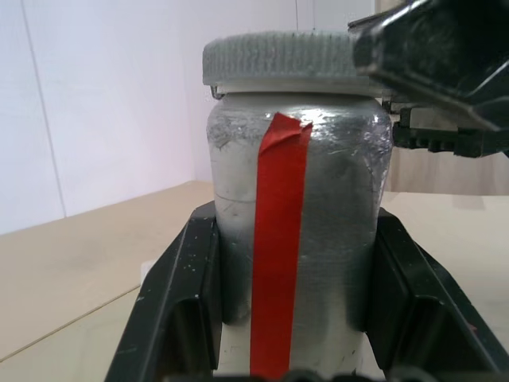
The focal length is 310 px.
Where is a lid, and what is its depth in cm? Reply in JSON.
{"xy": [266, 61], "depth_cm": 5.8}
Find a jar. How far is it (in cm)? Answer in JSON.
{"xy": [296, 75], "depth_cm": 5.8}
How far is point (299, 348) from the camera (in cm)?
7.2
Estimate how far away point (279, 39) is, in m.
0.057
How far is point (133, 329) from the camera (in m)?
0.057
